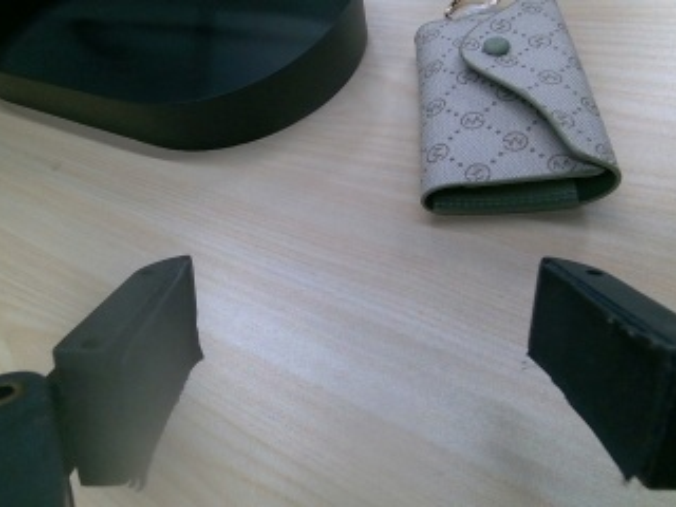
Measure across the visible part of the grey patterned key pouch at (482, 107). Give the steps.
Physical size ≈ 6.1 cm
Edge pixels: (420, 111), (593, 102)
Apparent size = sqrt((593 - 420)^2 + (111 - 102)^2) = 173 px
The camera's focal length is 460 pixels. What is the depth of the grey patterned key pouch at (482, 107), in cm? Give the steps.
Distance from the camera = focal length * physical size / apparent size = 460 * 6.1 / 173 = 16.2 cm
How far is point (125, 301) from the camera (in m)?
0.077
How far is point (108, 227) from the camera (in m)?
0.213
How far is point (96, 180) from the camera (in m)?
0.233
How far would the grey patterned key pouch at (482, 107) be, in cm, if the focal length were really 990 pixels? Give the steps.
Distance from the camera = focal length * physical size / apparent size = 990 * 6.1 / 173 = 34.9 cm
